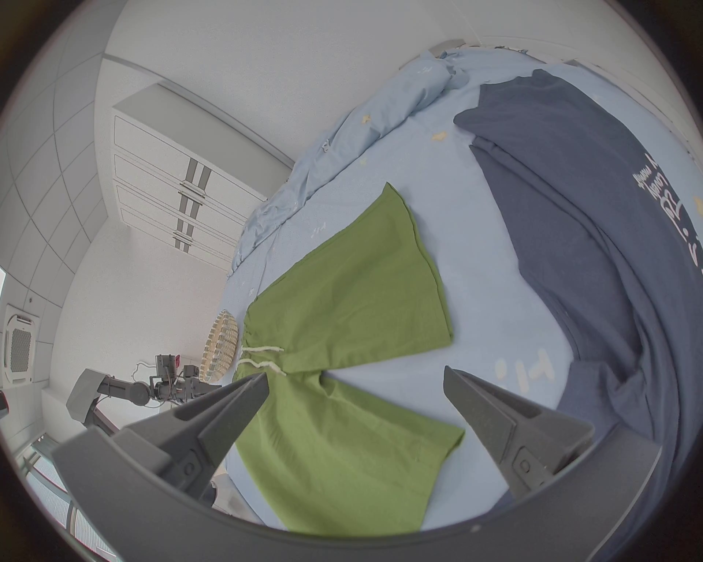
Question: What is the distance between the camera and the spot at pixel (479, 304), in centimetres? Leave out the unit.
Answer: 15.6

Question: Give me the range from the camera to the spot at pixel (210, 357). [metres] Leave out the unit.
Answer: 0.623

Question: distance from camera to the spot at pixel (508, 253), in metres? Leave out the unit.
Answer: 0.151

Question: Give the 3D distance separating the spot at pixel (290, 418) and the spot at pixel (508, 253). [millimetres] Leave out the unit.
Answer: 346

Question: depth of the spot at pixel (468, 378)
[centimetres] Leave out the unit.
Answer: 7.0

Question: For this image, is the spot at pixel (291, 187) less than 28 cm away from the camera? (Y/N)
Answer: N

